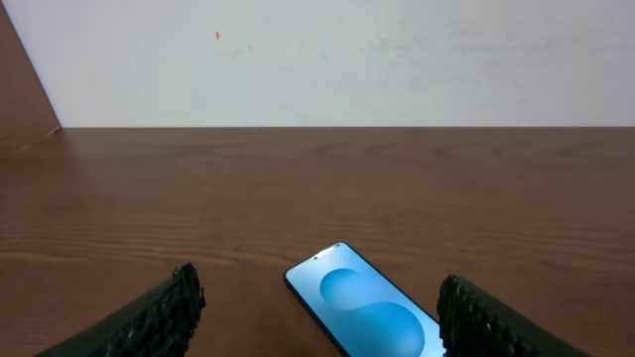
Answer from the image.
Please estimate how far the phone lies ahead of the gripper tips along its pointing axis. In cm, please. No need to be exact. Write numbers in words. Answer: eleven centimetres
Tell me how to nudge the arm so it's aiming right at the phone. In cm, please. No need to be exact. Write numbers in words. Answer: four centimetres right, then fifteen centimetres down
